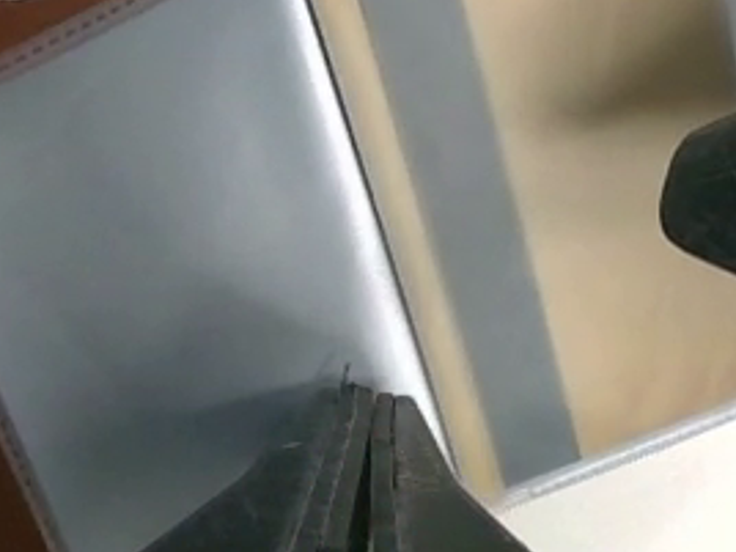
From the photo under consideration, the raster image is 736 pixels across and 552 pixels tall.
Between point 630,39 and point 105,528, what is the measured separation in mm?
98

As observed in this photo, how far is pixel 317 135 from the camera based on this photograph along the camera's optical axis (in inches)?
5.43

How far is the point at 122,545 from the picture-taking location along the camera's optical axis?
14.2 centimetres

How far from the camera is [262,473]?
0.11 m

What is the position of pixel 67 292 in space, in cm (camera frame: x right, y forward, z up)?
(-3.6, 13.1, -0.2)

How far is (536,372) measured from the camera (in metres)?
0.16

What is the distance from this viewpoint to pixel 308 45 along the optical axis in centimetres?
13.4

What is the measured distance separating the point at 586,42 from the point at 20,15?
0.07 meters

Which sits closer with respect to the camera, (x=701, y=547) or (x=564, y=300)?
(x=564, y=300)

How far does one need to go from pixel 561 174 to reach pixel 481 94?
18 mm

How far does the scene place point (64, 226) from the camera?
129 mm

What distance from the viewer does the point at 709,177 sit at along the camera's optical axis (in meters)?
0.11

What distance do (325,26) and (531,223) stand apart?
0.04 metres

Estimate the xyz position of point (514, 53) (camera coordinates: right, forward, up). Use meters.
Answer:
(0.020, 0.145, 0.030)

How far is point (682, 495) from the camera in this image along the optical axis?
0.20 m

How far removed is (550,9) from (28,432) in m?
0.09

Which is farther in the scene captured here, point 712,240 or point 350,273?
point 350,273

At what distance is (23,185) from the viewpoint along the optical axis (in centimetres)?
12.7

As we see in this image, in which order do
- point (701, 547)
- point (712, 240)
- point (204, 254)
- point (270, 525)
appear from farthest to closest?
point (701, 547) → point (204, 254) → point (712, 240) → point (270, 525)

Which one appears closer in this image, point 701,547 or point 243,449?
point 243,449

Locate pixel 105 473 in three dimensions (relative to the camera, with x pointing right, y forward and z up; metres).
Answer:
(-0.033, 0.138, -0.025)

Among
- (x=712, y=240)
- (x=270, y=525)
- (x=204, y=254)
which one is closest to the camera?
(x=270, y=525)
